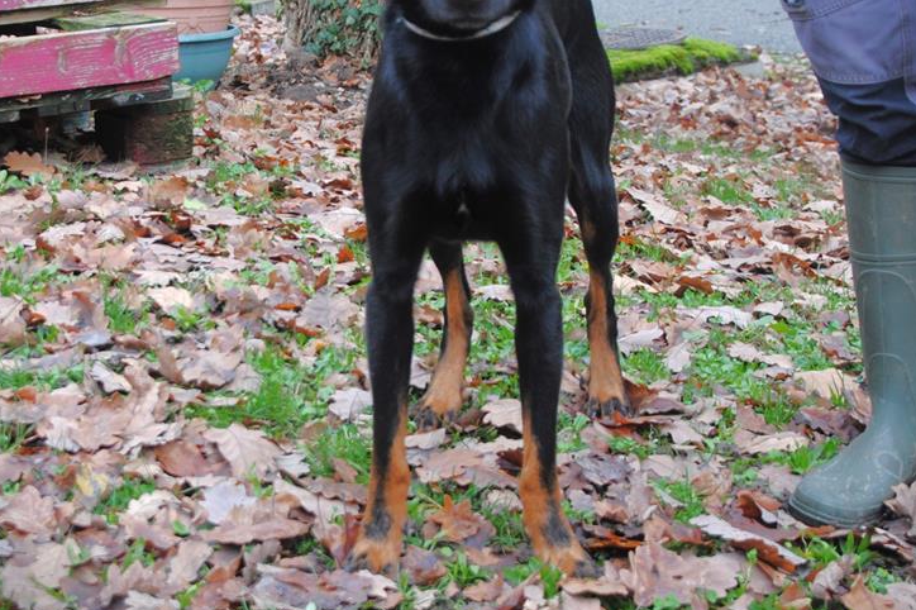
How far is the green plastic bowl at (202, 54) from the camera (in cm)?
666.0
